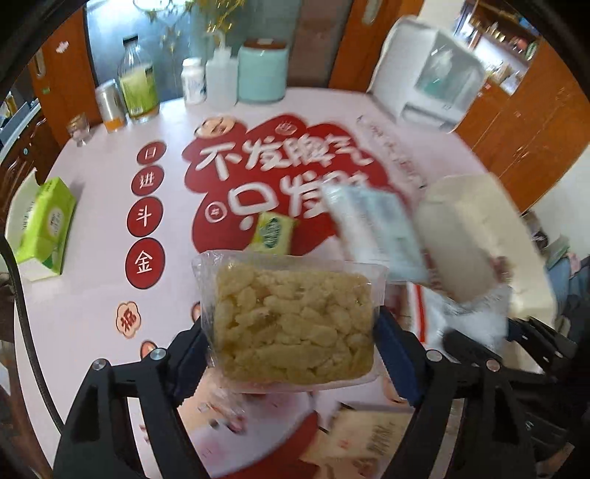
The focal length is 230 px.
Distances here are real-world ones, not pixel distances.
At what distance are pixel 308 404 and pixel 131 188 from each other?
354 mm

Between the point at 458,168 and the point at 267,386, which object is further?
the point at 458,168

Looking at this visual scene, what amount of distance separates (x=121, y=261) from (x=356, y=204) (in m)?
0.290

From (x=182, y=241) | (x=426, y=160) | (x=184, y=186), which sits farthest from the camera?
(x=426, y=160)

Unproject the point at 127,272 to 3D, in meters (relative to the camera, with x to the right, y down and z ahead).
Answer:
(-0.191, 0.027, 0.209)

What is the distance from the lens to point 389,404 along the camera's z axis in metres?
0.190

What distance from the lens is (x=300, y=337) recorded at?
0.100 m

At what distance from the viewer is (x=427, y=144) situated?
447 millimetres

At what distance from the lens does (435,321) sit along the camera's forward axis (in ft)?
0.454

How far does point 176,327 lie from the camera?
0.643 feet

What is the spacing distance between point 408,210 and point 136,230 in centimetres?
38.9

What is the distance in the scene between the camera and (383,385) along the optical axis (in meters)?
0.200

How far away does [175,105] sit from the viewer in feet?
1.204

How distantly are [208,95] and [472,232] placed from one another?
1.608 ft

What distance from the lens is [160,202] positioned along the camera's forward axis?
25.6cm

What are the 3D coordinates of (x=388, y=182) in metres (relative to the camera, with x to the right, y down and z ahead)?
(0.157, -0.111, 0.341)

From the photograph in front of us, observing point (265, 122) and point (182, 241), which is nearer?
point (182, 241)

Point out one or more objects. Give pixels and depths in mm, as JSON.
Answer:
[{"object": "yellow puffed-rice cake", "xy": [295, 324], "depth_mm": 102}]
